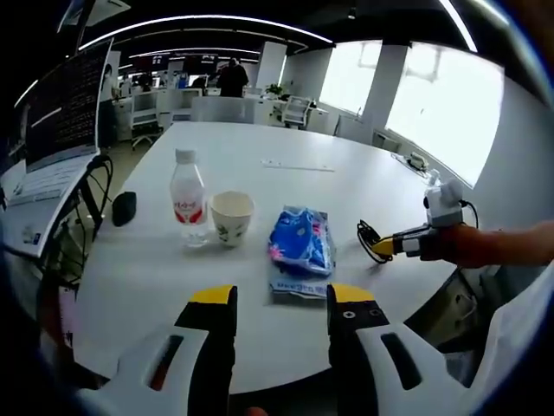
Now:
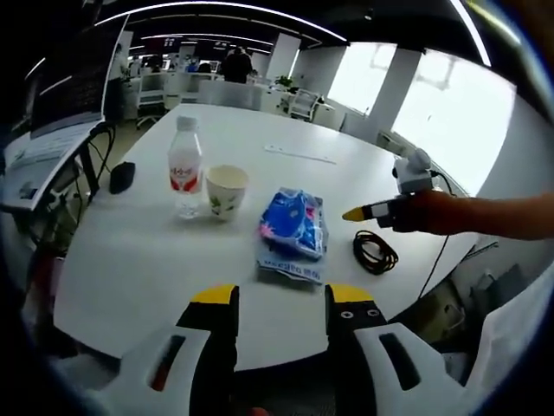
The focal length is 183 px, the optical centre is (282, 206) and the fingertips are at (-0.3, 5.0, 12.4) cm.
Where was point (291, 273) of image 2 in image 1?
[303, 293]
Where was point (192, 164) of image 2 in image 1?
[195, 195]
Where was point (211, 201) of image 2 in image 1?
[218, 229]
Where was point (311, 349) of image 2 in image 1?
[319, 365]
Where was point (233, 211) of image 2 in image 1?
[240, 237]
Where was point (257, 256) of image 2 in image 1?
[269, 280]
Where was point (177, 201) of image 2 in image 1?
[184, 231]
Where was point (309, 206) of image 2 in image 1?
[315, 222]
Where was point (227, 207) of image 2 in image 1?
[234, 234]
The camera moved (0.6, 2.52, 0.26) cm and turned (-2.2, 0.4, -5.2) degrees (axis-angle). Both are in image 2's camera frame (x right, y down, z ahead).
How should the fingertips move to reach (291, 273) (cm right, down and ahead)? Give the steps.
In image 1: (303, 293)
Lens distortion: too large to triangulate
Depth ~ 24.9 cm
Right of the camera ~ 1.3 cm
Down from the camera ~ 9.5 cm
From the fingertips = (right, down, depth) - fingertips = (1.3, 9.5, 24.9) - (-0.3, 5.0, 12.4) = (1.6, 4.5, 12.5) cm
Between the fingers? no
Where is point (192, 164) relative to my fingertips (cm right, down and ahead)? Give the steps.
In image 1: (195, 195)
Lens distortion: too large to triangulate
Depth ~ 22.6 cm
Right of the camera ~ -12.3 cm
Down from the camera ~ -5.8 cm
From the fingertips = (right, down, depth) - fingertips = (-12.3, -5.8, 22.6) - (-0.3, 5.0, 12.4) = (-12.0, -10.8, 10.2) cm
Between the fingers? no
